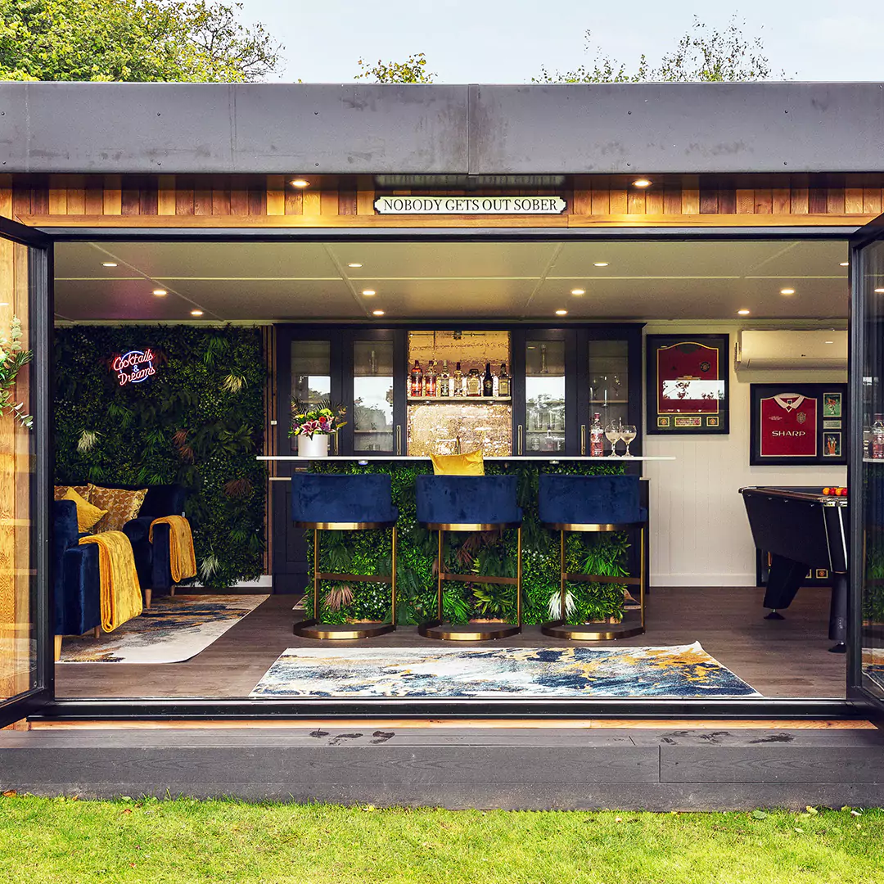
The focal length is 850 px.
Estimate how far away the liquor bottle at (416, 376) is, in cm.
770.3
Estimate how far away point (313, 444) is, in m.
6.070
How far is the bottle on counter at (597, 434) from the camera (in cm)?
720.7
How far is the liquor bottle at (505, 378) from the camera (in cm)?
771.9
